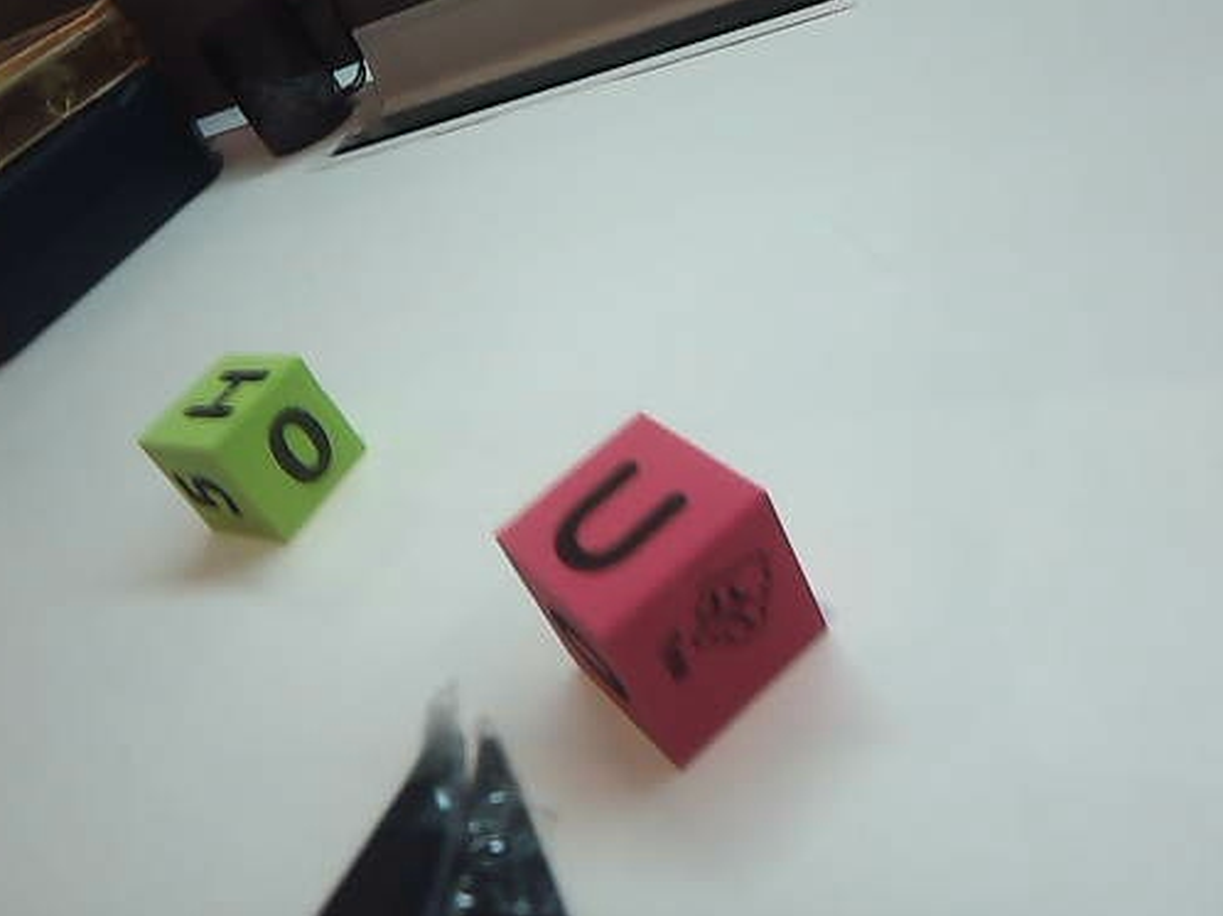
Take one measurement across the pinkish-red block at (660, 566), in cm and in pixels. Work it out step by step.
True span ≈ 7.0 cm
Opposite edges: (569, 472), (769, 679)
Span in the image = √((769 - 569)² + (679 - 472)²) = 288 px
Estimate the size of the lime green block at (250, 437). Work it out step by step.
True span ≈ 7.1 cm
Opposite edges: (199, 378), (314, 510)
Span in the image = √((314 - 199)² + (510 - 378)²) = 175 px
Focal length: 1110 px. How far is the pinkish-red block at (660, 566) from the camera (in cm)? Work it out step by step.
Distance from the camera = focal length × true span / span in the image = 1110 × 7.0 / 288 = 27.0 cm
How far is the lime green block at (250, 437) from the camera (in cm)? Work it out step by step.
Distance from the camera = focal length × true span / span in the image = 1110 × 7.1 / 175 = 45.0 cm
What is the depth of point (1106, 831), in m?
0.215
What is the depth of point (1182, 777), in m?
0.216
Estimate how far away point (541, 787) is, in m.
0.281
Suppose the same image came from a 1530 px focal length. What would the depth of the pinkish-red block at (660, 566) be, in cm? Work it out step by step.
Distance from the camera = focal length × true span / span in the image = 1530 × 7.0 / 288 = 37.2 cm
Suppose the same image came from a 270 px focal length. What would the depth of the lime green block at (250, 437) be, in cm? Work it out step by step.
Distance from the camera = focal length × true span / span in the image = 270 × 7.1 / 175 = 11.0 cm
